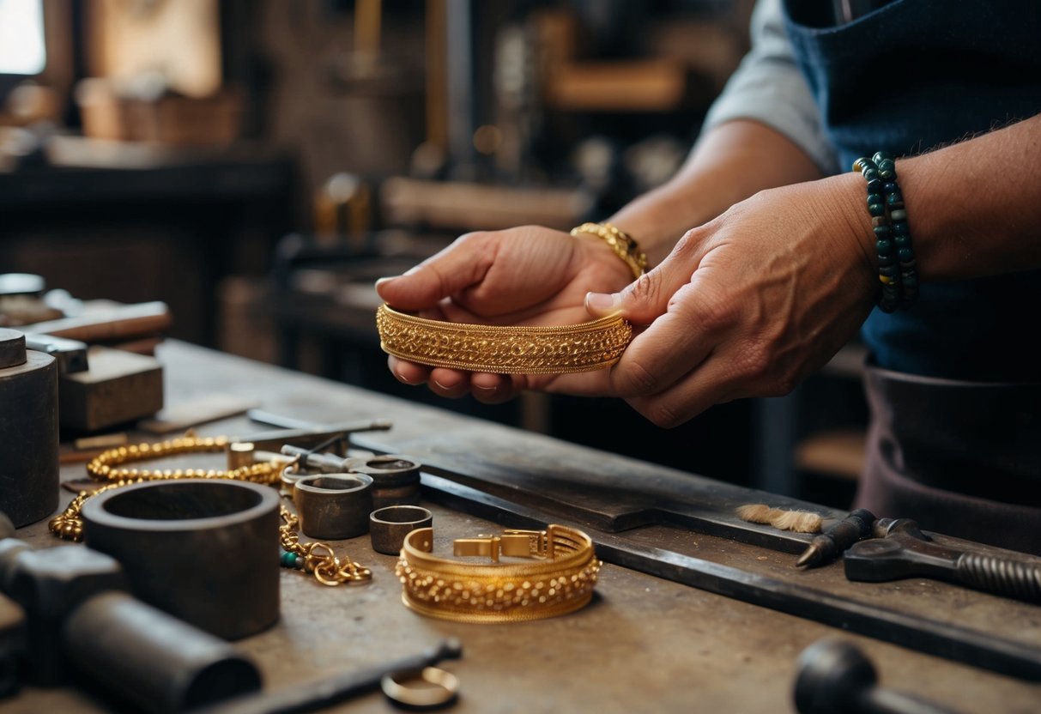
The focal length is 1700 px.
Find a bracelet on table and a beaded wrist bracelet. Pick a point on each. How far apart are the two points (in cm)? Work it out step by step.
Bracelet on table: pixel (499, 580), depth ≈ 49.7 cm
Beaded wrist bracelet: pixel (890, 232), depth ≈ 57.5 cm
Offset across the image ≈ 17.0 cm
Depth offset = 57.5 - 49.7 = 7.8 cm
Total distance = sqrt(offset across the image^2 + depth offset^2) = sqrt(17.0^2 + 7.8^2) = 18.7 cm
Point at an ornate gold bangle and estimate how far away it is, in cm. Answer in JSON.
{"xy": [503, 345], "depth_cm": 59.3}
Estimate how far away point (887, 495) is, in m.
0.686
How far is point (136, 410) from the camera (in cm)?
68.8
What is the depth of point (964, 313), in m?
0.644
